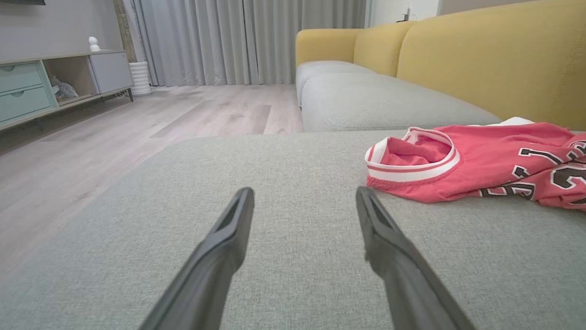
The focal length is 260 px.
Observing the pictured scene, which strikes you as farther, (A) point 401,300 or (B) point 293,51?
(B) point 293,51

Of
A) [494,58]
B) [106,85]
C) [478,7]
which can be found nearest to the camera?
[494,58]

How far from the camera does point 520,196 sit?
26.5 centimetres

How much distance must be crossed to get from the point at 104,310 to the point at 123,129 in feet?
6.61

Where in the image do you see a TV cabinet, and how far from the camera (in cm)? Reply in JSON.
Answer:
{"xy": [21, 92], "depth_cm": 158.0}

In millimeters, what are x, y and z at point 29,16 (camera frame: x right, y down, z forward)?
(-1996, -1125, 1924)

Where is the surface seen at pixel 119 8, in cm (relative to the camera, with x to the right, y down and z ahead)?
(-188.0, -170.2, 283.1)

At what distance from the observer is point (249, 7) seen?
11.064 feet

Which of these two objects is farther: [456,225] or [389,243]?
[456,225]

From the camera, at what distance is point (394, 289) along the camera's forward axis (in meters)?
0.07

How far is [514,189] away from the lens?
0.25 metres

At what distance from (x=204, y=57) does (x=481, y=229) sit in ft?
13.04

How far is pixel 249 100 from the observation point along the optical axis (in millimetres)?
2721

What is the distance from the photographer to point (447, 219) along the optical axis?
244mm

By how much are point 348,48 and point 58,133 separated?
2621 mm

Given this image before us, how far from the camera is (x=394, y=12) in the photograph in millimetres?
2423

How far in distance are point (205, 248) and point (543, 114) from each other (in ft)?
3.05

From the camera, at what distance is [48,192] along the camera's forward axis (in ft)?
3.55
